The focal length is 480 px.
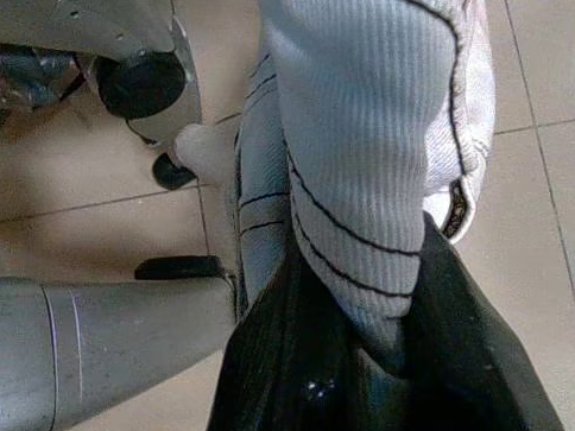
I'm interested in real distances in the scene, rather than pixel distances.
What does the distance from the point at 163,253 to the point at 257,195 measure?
2.394 ft

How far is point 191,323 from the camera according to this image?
392 mm

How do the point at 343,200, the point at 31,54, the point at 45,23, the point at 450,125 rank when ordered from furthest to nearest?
the point at 31,54 → the point at 45,23 → the point at 450,125 → the point at 343,200

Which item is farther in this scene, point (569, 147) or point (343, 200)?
point (569, 147)

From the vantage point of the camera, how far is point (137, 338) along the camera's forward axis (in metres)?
0.333

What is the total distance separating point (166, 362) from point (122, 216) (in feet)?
1.656

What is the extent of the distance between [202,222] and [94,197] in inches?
7.60

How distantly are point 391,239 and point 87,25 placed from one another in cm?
39.9

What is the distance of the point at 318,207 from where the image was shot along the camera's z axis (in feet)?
0.205

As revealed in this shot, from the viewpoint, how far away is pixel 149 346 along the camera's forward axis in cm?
34.1

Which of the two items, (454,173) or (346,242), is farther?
(454,173)

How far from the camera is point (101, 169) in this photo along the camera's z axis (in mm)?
830

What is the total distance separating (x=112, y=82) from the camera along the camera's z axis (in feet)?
1.526

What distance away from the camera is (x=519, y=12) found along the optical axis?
2.562 feet

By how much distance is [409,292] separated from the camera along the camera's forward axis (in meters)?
0.064

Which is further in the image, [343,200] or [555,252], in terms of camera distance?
[555,252]

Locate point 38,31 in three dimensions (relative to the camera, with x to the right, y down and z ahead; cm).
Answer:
(-18.5, -13.7, 36.2)

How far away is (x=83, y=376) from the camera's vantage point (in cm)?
29.2

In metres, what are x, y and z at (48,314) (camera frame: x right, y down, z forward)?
(-0.135, 0.055, 0.283)

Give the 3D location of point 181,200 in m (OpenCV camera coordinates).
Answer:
(-0.174, -0.026, 0.805)

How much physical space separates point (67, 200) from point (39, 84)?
19.4cm

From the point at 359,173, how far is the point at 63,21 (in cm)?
38.4

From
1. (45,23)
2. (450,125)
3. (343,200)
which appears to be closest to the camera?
(343,200)
